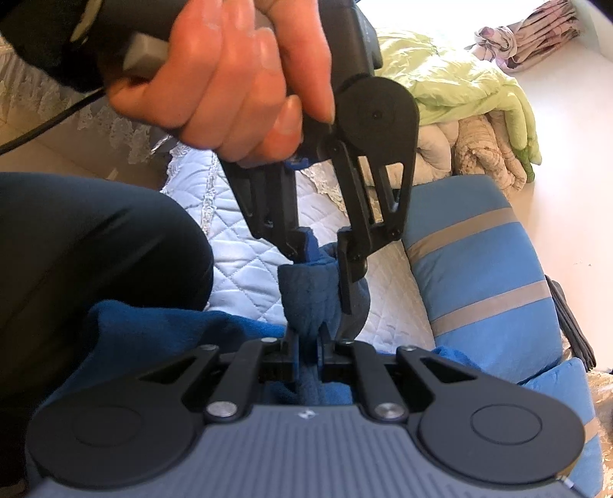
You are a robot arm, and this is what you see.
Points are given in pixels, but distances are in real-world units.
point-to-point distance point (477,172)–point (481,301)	43 cm.
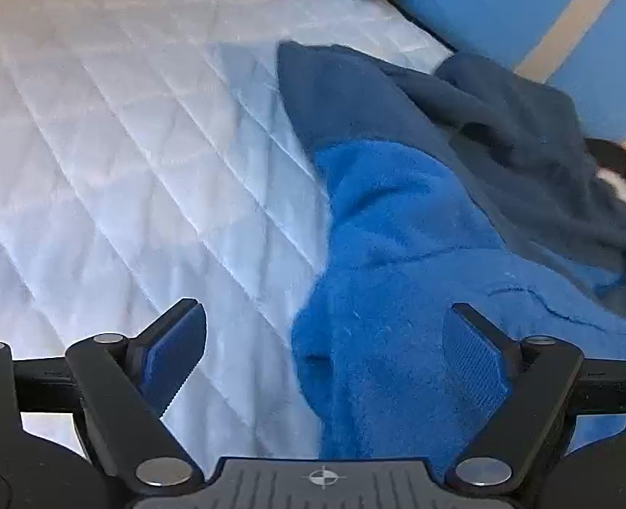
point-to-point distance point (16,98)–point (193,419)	19 cm.
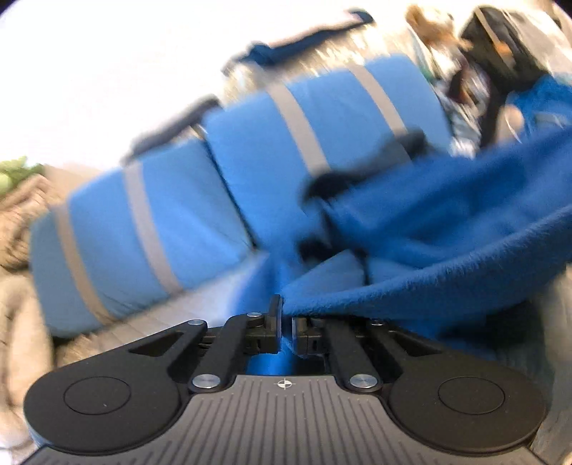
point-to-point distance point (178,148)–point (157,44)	54 cm.
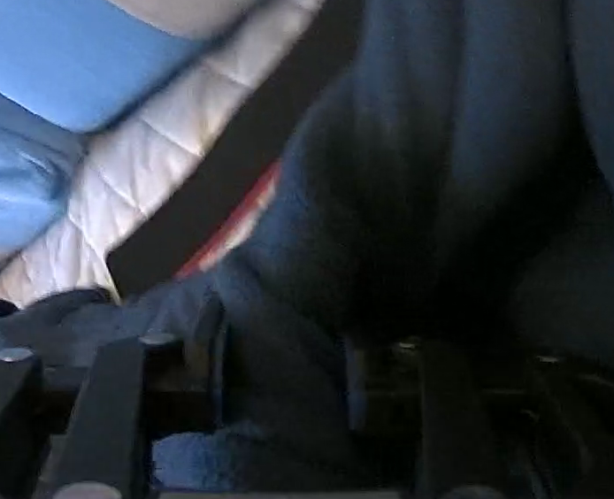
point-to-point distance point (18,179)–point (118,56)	17 cm.
